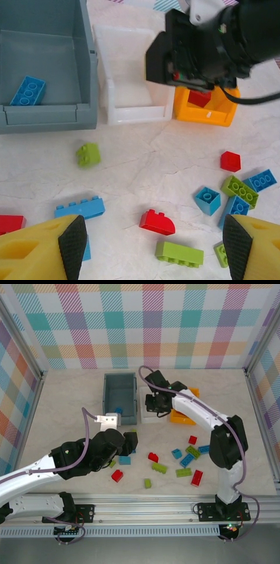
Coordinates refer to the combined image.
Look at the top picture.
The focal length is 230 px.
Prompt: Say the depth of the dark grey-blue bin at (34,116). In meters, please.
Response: 0.319 m.

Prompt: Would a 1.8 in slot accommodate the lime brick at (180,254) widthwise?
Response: Yes.

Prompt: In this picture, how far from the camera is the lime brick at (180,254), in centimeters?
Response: 32.1 cm.

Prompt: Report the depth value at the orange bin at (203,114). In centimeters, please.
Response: 44.9 cm.

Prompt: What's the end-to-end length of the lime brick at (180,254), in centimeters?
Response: 7.0 cm.

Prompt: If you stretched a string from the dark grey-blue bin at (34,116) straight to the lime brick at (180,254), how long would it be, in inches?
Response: 11.1 in.

